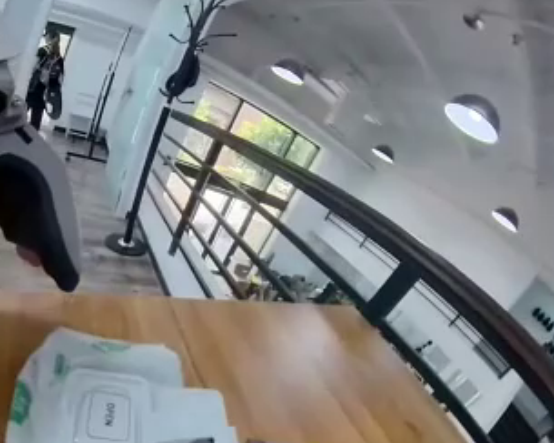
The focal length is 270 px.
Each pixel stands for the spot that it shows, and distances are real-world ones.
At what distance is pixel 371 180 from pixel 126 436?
7.50 metres

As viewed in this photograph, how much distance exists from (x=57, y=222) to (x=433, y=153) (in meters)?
6.61

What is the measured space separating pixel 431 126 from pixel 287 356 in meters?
5.92

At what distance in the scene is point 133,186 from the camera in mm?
2128

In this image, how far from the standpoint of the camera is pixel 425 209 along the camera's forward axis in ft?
19.73

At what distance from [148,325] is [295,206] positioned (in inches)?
283.14

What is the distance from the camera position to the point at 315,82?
479.1 centimetres

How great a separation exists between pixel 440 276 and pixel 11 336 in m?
0.80

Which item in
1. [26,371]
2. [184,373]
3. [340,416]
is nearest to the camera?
[26,371]

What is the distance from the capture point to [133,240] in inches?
73.48

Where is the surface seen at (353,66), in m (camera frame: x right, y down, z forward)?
(1.315, -2.688, 4.712)

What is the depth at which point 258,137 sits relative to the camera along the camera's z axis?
6.29 meters

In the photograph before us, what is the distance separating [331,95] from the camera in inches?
196.96

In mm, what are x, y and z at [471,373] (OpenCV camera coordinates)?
(4160, 2782, 4560)

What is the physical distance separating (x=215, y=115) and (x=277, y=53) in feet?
5.49

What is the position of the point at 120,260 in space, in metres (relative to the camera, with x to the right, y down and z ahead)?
(-1.020, 0.213, 1.622)

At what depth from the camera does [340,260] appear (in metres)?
7.15

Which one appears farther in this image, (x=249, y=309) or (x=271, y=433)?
(x=249, y=309)

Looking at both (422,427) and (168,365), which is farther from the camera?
(422,427)

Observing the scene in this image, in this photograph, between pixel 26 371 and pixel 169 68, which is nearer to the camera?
pixel 26 371

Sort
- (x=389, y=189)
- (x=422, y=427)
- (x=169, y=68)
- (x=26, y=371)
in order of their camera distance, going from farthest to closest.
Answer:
(x=389, y=189)
(x=169, y=68)
(x=422, y=427)
(x=26, y=371)

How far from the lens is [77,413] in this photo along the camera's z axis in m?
0.11

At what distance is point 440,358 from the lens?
201.13 inches
